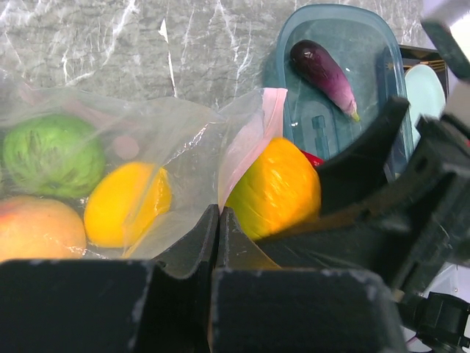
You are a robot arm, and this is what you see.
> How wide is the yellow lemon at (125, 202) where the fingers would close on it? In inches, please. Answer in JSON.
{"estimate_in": 2.3}
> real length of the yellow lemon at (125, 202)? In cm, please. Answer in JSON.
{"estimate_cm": 8.7}
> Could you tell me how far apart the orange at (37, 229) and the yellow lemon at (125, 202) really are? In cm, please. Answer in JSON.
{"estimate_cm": 6.6}
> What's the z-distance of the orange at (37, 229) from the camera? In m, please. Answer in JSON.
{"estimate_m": 0.211}
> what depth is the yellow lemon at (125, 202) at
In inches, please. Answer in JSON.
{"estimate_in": 9.6}
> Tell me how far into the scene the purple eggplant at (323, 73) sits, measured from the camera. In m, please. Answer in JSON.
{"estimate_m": 0.412}
